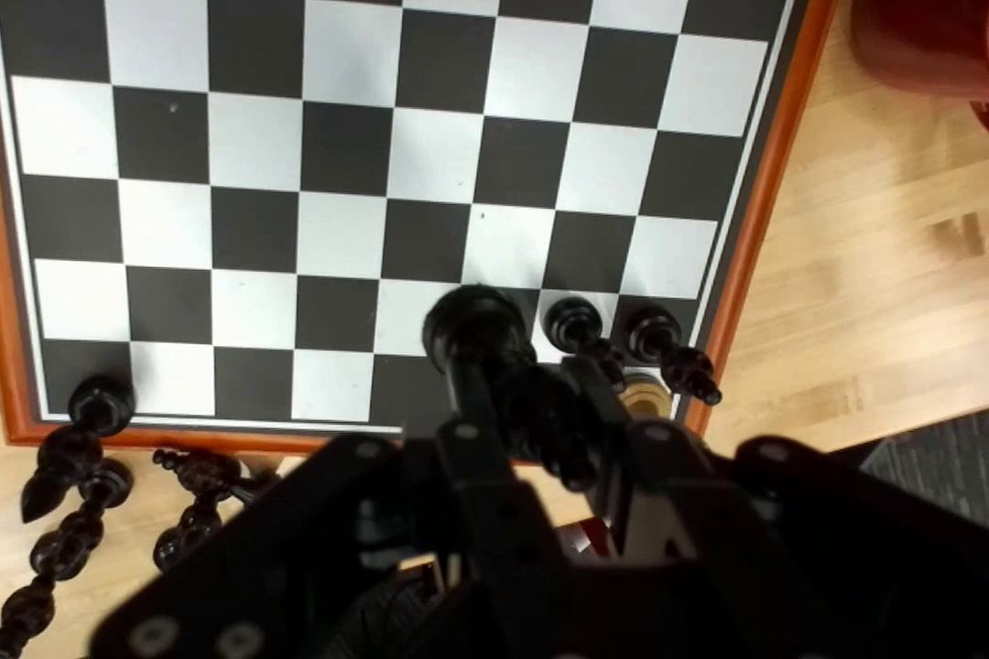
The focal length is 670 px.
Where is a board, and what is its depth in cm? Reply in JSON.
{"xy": [338, 237], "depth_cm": 31.2}
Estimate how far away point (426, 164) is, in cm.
30.1
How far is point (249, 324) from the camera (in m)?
0.33
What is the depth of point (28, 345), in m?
0.33
